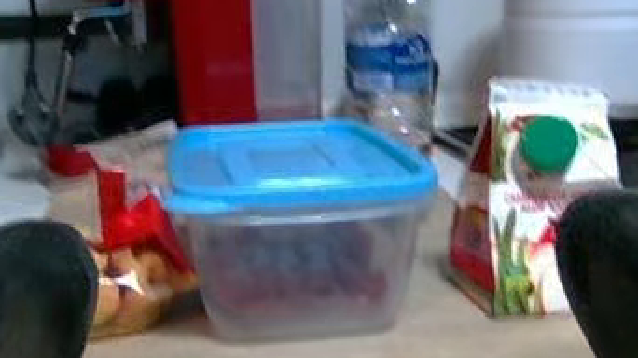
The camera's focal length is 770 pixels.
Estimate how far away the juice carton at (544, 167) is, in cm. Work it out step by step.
Physical size ≈ 12.3 cm
Endpoints: (502, 316), (568, 84)
Size in the image = √((568 − 502)² + (316 − 84)²) = 241 px
Distance from the camera = focal length × physical size ÷ size in the image = 770 × 12.3 ÷ 241 = 39.3 cm
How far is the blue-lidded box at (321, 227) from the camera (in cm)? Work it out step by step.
Physical size ≈ 10.5 cm
Endpoints: (185, 236), (420, 222)
Size in the image = √((420 − 185)² + (236 − 222)²) = 235 px
Distance from the camera = focal length × physical size ÷ size in the image = 770 × 10.5 ÷ 235 = 34.4 cm
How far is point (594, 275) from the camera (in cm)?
9.1
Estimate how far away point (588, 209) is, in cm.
9.4
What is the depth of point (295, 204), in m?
0.333
